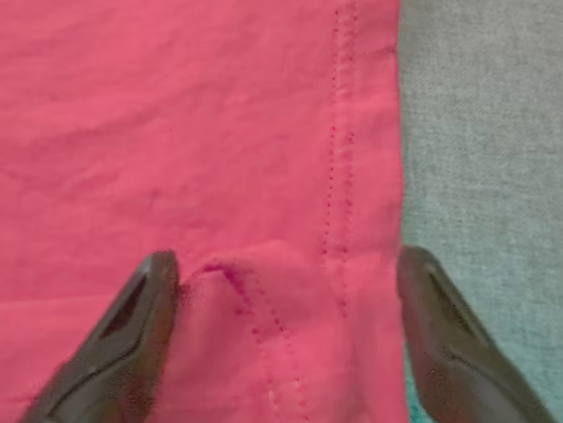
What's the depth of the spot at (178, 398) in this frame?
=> About 9.9 cm.
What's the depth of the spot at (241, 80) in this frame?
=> About 13.3 cm.
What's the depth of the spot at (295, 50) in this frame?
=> About 13.7 cm.
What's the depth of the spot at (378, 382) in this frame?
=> About 10.3 cm.
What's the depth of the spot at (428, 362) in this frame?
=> About 8.3 cm.
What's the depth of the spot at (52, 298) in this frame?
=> About 10.8 cm.
